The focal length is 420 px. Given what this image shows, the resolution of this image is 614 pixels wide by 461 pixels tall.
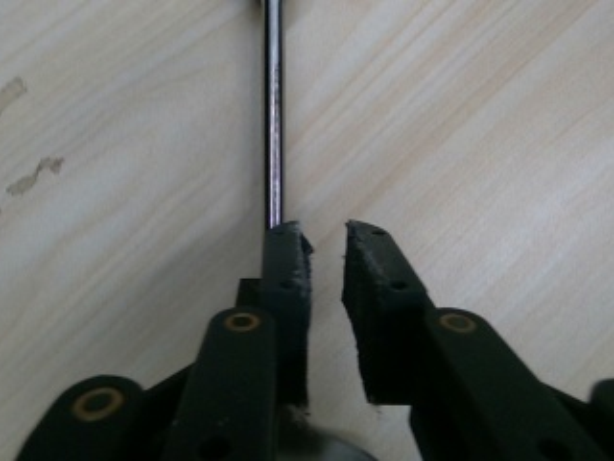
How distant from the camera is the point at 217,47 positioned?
0.433 feet

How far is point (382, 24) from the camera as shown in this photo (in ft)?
0.454

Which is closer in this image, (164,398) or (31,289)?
(164,398)

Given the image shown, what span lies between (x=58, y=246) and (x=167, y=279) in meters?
0.035

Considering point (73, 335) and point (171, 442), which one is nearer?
point (171, 442)

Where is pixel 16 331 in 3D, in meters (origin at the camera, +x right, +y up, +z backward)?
(-0.087, -0.030, -0.120)

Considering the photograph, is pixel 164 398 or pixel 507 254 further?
pixel 507 254

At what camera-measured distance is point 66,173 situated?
12.4 cm

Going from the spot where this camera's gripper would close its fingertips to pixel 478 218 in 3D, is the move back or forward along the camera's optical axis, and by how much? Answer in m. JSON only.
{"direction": "forward", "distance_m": 0.025}

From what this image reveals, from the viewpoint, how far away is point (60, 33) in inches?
5.00

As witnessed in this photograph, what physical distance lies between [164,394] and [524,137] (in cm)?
13.4

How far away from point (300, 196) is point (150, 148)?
4.9cm

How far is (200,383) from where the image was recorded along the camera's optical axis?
0.057 m

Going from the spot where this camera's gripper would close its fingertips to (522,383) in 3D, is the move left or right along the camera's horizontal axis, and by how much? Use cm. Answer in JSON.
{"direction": "right", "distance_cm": 2.4}

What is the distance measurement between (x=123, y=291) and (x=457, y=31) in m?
0.137

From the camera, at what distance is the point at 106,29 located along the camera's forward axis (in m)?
0.129

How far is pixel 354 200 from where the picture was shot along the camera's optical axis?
133mm

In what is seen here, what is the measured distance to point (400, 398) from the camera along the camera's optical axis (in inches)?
3.21

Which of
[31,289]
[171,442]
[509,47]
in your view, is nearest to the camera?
[171,442]

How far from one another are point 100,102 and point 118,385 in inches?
3.90

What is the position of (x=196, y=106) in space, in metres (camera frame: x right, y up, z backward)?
(-0.035, 0.039, -0.130)

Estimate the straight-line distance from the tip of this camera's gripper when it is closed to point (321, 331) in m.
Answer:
0.030

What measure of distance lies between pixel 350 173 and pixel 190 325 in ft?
0.225

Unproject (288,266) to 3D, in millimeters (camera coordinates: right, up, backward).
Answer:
(-4, -7, -84)

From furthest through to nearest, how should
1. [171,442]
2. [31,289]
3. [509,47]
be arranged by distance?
[509,47] → [31,289] → [171,442]

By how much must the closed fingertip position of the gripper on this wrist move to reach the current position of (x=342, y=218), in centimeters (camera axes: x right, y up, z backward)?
(0.6, 1.0, -2.0)

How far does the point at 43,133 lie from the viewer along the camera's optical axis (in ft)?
0.408
